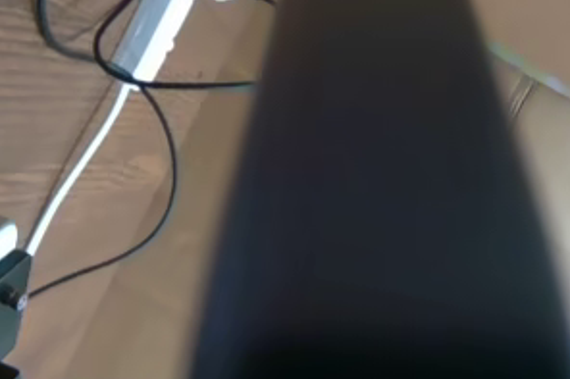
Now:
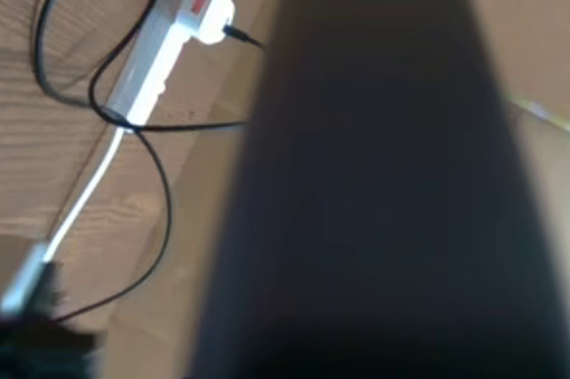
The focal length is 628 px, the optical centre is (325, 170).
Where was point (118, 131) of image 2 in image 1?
[124, 89]
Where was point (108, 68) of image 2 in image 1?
[115, 21]
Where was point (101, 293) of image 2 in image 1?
[102, 255]
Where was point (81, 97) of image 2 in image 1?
[86, 50]
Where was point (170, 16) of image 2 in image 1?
out of view
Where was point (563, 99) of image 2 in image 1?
out of view
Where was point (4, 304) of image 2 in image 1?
moved
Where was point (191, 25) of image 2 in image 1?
out of view
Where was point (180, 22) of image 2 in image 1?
out of view
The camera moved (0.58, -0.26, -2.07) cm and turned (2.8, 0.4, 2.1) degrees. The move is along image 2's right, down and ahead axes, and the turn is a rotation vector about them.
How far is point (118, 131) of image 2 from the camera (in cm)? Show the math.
Same point in image 1: (124, 89)
Lens distortion: small
Corrected for the turn = (124, 89) rotated by (-2.8, -0.4, -2.1) degrees = (118, 127)
Disparity in y = 127 - 131 = -4 px, too small to triangulate
Estimated depth ≈ 58.1 cm
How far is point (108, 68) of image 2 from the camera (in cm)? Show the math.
Same point in image 1: (115, 21)
Lens distortion: small
Corrected for the turn = (115, 21) rotated by (-2.8, -0.4, -2.1) degrees = (108, 61)
Disparity in y = 61 - 68 = -7 px, too small to triangulate
Estimated depth ≈ 51.2 cm
